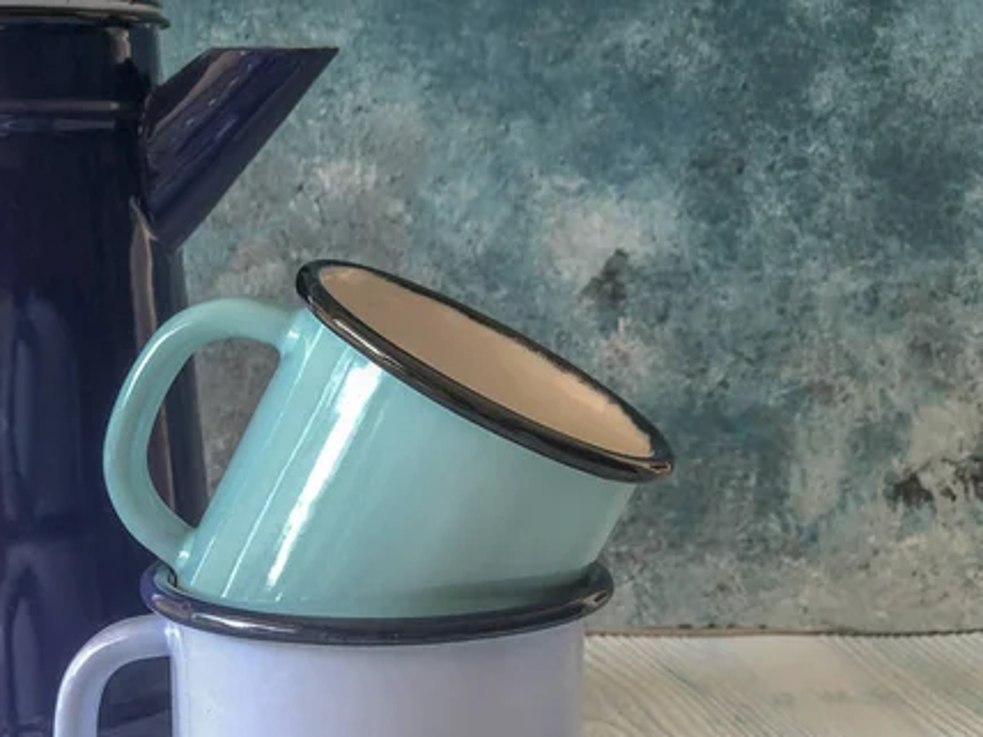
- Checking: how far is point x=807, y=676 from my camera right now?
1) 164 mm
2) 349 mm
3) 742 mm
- 3)
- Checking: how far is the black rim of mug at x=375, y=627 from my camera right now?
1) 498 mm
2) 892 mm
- 1)
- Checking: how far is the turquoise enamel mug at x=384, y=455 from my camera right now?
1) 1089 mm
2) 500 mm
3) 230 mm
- 2)
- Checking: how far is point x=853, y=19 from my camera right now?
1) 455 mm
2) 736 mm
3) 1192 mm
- 2)
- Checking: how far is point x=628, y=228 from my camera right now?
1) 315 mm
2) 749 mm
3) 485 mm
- 2)
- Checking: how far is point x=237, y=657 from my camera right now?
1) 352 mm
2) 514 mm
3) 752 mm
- 2)
